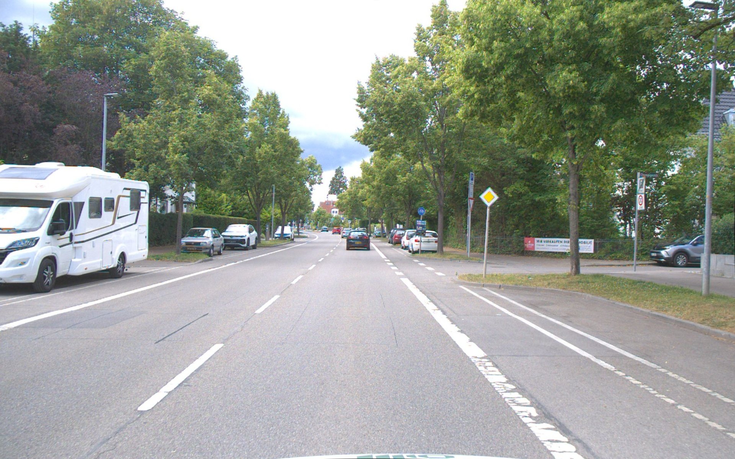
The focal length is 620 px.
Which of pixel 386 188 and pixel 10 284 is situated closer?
pixel 10 284

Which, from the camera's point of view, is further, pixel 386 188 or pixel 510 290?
pixel 386 188

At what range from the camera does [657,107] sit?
55.4 feet

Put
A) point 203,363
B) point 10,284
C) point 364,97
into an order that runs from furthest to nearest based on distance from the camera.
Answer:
point 364,97
point 10,284
point 203,363

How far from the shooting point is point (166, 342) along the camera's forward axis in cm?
831

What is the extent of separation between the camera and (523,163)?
3560 centimetres

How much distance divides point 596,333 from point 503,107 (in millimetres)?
12681

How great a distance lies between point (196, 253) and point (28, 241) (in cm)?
1719

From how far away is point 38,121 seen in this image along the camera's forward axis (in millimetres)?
27074

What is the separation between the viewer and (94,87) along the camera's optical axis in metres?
29.3

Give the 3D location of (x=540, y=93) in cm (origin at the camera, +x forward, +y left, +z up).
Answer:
(1824, -493, 373)

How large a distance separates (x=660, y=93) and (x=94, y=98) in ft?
79.3

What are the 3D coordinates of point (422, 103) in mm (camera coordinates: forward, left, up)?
(30571, -2398, 5783)

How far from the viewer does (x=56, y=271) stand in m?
14.1

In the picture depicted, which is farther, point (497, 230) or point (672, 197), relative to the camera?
point (497, 230)

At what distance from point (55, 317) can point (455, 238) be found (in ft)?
129

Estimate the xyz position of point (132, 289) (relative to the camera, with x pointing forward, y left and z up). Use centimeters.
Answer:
(1492, 583, -147)

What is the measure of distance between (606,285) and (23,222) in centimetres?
1478

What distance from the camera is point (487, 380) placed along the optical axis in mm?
6391

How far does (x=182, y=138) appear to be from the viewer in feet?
85.1

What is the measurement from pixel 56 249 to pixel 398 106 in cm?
1870

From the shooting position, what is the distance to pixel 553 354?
776 centimetres

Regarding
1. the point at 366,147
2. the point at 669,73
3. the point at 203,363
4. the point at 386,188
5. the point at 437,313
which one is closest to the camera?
the point at 203,363
